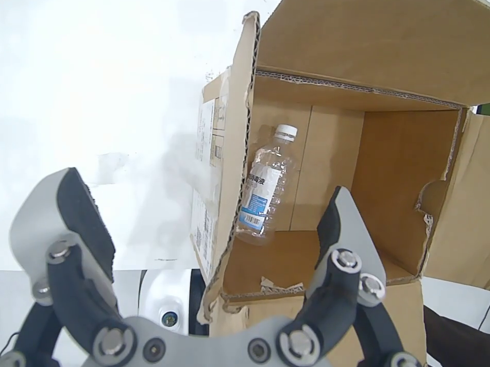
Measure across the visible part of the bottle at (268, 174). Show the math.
True size ≈ 18.0 cm
Endpoints: (249, 242), (283, 124)
Size in pixels = √((283 - 249)² + (242 - 124)²) = 123 px
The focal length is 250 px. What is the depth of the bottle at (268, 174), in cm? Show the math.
Distance from the camera = focal length · true size / size in pixels = 250 · 18.0 / 123 = 36.6 cm
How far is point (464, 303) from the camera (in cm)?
163.4
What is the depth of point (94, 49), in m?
0.319
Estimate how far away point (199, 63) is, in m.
0.353
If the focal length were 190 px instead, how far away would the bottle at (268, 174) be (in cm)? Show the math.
Distance from the camera = focal length · true size / size in pixels = 190 · 18.0 / 123 = 27.8 cm
